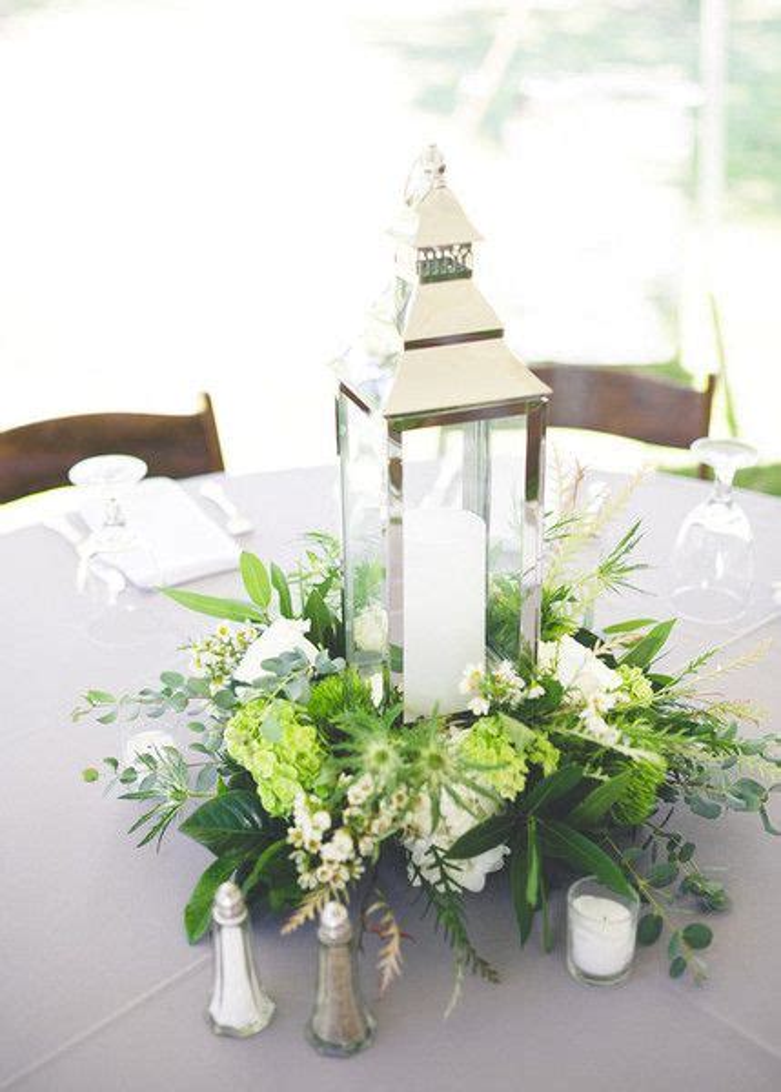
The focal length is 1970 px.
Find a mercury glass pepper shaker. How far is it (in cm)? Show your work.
Position in the image: (339, 990)
Opposite edges: (334, 903), (341, 1056)
Apparent size = sqrt((341 - 334)^2 + (1056 - 903)^2) = 153 px
True size ≈ 10.4 cm
Depth = focal length * true size / apparent size = 1970 * 10.4 / 153 = 133.9 cm
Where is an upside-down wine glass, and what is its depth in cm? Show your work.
Position in the image: (113, 554)
Opposite edges: (104, 455), (122, 645)
Apparent size = sqrt((122 - 104)^2 + (645 - 455)^2) = 191 px
True size ≈ 17.7 cm
Depth = focal length * true size / apparent size = 1970 * 17.7 / 191 = 182.6 cm
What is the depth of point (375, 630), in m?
1.508
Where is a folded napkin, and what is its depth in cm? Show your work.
Position in the image: (166, 535)
Opposite edges: (90, 501), (235, 566)
Apparent size = sqrt((235 - 90)^2 + (566 - 501)^2) = 159 px
True size ≈ 16.1 cm
Depth = focal length * true size / apparent size = 1970 * 16.1 / 159 = 199.5 cm
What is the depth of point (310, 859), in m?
1.399
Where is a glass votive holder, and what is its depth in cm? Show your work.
Position in the image: (599, 932)
Opposite edges: (594, 876), (603, 985)
Apparent size = sqrt((603 - 594)^2 + (985 - 876)^2) = 109 px
True size ≈ 7.7 cm
Depth = focal length * true size / apparent size = 1970 * 7.7 / 109 = 139.2 cm
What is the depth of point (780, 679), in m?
1.740
